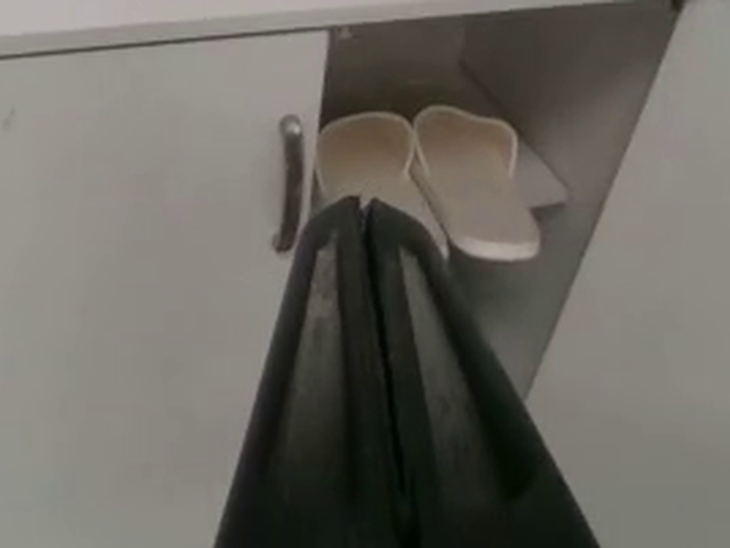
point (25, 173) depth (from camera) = 40.3 cm
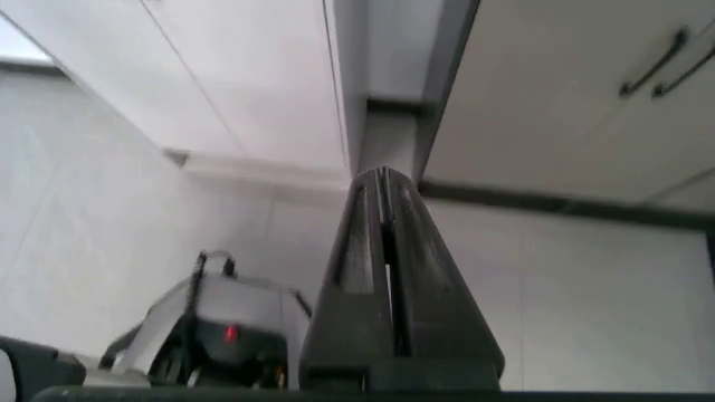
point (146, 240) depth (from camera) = 115.2 cm
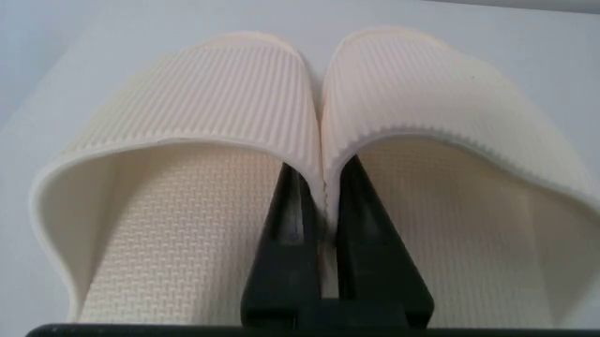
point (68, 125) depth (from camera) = 19.9 cm
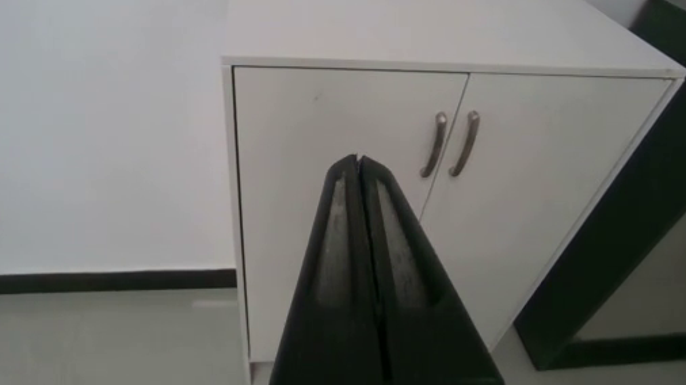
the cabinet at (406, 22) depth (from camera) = 50.1 cm
